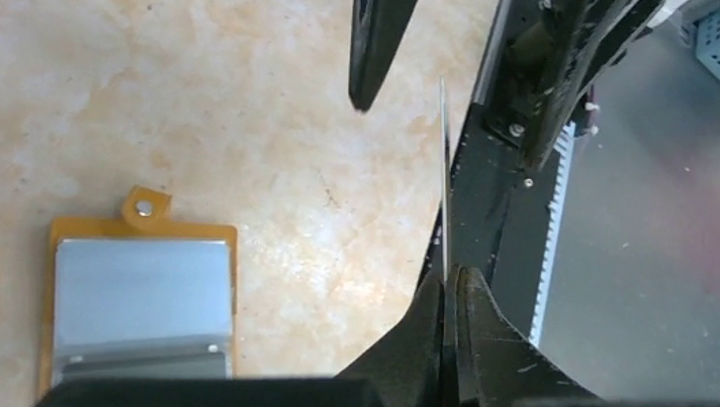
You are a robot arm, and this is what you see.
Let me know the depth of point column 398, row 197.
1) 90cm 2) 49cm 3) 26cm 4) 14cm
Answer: 2)
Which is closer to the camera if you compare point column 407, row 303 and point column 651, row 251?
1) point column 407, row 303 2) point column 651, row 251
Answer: 1)
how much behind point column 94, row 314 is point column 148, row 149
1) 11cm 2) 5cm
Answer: 2)
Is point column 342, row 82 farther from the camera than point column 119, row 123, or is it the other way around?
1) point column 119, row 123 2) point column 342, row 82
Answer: 2)
